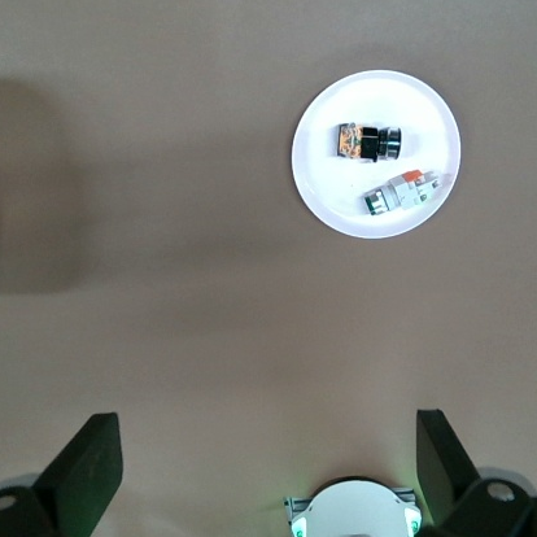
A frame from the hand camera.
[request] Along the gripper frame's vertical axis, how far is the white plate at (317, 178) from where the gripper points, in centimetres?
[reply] Approximately 8.0 centimeters up.
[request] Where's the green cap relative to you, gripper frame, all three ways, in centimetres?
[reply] Head 12.6 centimeters right, 6.3 centimeters up and 39.6 centimeters forward.
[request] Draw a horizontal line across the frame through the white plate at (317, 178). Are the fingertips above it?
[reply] No.
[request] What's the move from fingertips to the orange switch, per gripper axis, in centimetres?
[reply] 8.3 centimeters right, 11.6 centimeters up and 38.1 centimeters forward to get there.
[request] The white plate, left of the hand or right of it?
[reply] The answer is right.
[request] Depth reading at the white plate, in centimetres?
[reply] 56.7 centimeters.
